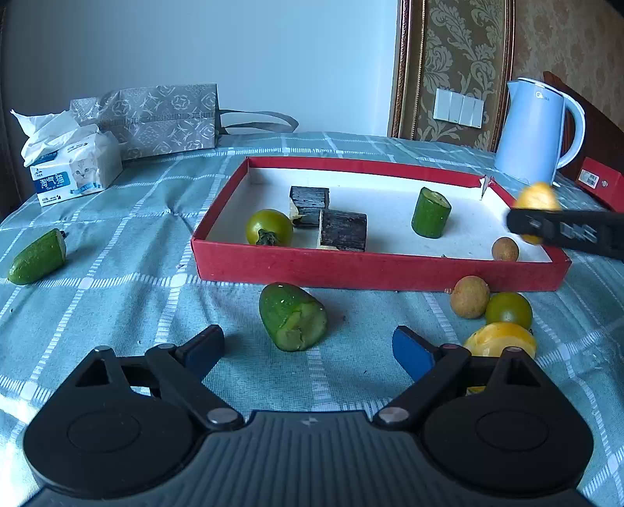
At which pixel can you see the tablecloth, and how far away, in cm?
(x=137, y=296), 17.6 centimeters
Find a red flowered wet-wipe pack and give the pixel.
not in view
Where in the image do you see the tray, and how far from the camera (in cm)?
(x=374, y=269), 18.2 centimeters
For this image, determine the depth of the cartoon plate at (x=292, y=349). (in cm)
can't see any cartoon plate
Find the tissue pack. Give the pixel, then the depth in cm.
(x=74, y=172), 29.3 centimeters
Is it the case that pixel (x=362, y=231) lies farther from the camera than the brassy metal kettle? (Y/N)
can't see any brassy metal kettle
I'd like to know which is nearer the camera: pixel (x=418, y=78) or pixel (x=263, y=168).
pixel (x=263, y=168)
